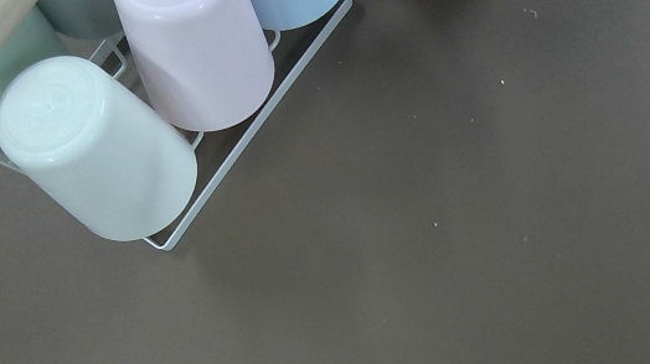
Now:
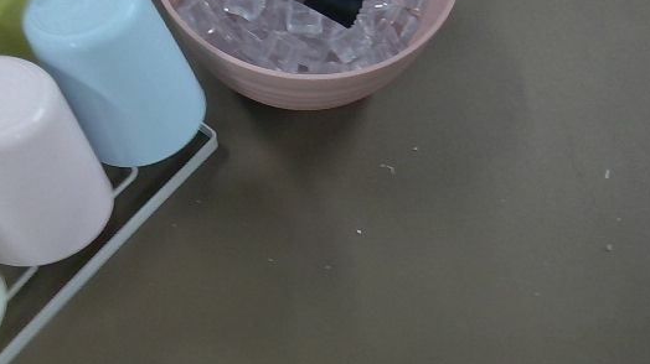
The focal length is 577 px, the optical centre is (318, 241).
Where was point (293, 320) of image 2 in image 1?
[439, 172]
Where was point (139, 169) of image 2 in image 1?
[283, 32]
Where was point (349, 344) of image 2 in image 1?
[494, 193]
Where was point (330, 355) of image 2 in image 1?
[476, 204]
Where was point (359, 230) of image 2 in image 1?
[502, 81]
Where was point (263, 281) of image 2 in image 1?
[408, 137]
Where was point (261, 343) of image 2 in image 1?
[409, 195]
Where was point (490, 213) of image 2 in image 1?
[642, 52]
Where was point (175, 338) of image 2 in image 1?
[330, 194]
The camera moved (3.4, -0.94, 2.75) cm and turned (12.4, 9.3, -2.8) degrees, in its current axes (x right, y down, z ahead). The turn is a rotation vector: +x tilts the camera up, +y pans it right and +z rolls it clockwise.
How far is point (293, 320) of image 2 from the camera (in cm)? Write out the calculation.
Match in image 1: (439, 172)
Lens distortion: small
Corrected for the turn = (439, 172) rotated by (-12.4, -9.3, 2.8) degrees = (343, 301)
Shift in x = 343 − 293 = 50 px
Pixels from centre = 343 − 318 = 25 px
Depth = (focal length × move right − pixels from centre × move ahead) / shift = (577 × 3.4 − 25 × 2.75) / 50 = (1961.8 − 68.75) / 50 = 1893.05 / 50 = 37.9 cm
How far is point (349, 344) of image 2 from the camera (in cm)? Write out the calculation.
Match in image 1: (494, 193)
Lens distortion: small
Corrected for the turn = (494, 193) rotated by (-12.4, -9.3, 2.8) degrees = (395, 324)
Shift in x = 395 − 349 = 46 px
Pixels from centre = 395 − 318 = 77 px
Depth = (focal length × move right − pixels from centre × move ahead) / shift = (577 × 3.4 − 77 × 2.75) / 46 = (1961.8 − 211.75) / 46 = 1750.05 / 46 = 38.0 cm
